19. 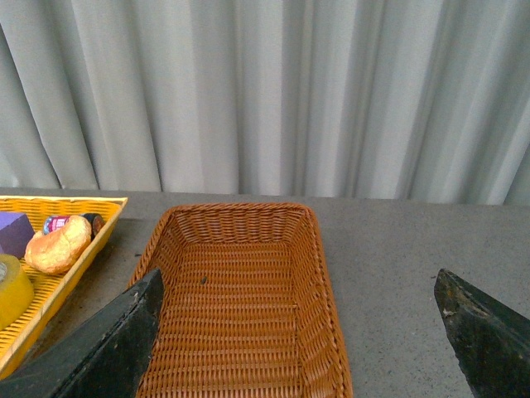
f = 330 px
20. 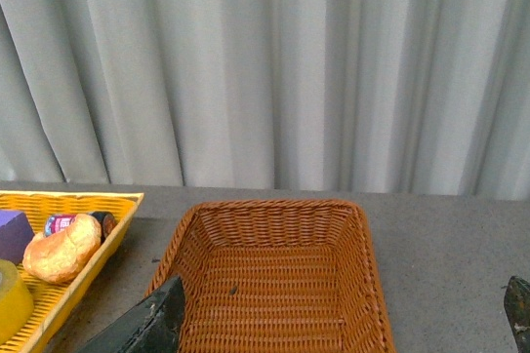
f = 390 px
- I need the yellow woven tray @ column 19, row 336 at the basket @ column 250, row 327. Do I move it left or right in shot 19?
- right
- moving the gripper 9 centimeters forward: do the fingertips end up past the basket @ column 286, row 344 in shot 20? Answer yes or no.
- no
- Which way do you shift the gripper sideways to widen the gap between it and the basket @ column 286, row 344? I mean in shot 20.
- right
